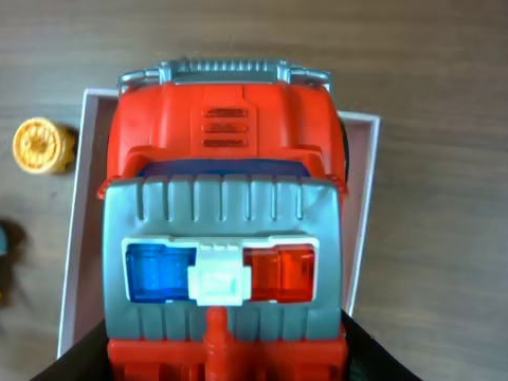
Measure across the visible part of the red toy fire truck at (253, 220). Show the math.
True size: about 4.4 cm
Endpoints: (104, 220), (341, 220)
Size in pixels = 341 - 104 = 237 px
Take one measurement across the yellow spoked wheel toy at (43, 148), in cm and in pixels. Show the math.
True size: about 4.9 cm
Endpoints: (43, 119), (43, 173)
Size in pixels = 173 - 119 = 54 px
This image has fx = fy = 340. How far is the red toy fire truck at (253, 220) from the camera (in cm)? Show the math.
Distance from the camera = focal length * true size / size in pixels = 340 * 4.4 / 237 = 6.3 cm
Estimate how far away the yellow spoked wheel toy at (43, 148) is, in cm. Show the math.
Distance from the camera = focal length * true size / size in pixels = 340 * 4.9 / 54 = 30.9 cm
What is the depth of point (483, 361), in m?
0.28
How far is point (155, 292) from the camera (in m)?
0.06
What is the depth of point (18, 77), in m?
0.34
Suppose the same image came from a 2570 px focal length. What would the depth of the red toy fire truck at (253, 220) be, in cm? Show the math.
Distance from the camera = focal length * true size / size in pixels = 2570 * 4.4 / 237 = 47.7 cm
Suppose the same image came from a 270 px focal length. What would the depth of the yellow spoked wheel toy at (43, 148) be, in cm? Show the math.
Distance from the camera = focal length * true size / size in pixels = 270 * 4.9 / 54 = 24.5 cm
